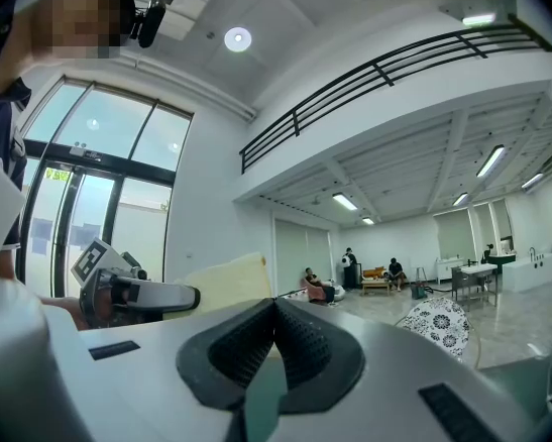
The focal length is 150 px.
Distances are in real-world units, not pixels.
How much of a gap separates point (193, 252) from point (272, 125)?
2.767 m

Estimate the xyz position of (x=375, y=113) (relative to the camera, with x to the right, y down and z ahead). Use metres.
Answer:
(1.084, -1.174, 1.294)

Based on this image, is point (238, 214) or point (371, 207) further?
point (371, 207)

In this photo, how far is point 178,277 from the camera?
6.946 feet

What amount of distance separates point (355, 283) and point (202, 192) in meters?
5.423

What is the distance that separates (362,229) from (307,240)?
2611mm

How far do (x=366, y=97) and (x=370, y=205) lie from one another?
3.212 meters

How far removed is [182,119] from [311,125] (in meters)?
2.907

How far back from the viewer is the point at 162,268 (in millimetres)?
2182

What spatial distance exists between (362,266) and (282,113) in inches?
219.99

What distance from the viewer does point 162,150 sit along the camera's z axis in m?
2.467

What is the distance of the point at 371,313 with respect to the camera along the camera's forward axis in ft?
8.919

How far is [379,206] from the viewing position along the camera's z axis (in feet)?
13.596

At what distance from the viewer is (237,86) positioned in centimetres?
289.6

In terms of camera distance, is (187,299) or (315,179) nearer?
(187,299)

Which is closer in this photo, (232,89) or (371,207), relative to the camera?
(232,89)

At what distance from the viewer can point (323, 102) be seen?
2005 mm

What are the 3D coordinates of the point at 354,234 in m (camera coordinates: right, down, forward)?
(3.145, 0.534, 5.706)

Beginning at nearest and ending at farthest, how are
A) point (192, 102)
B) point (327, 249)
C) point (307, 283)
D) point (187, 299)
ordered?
point (187, 299), point (192, 102), point (307, 283), point (327, 249)

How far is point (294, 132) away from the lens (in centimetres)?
230.3

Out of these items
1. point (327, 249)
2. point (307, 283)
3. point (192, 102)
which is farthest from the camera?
point (327, 249)

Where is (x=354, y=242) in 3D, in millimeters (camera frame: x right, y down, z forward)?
(3117, 849, 5632)

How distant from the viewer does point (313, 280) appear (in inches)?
160.28
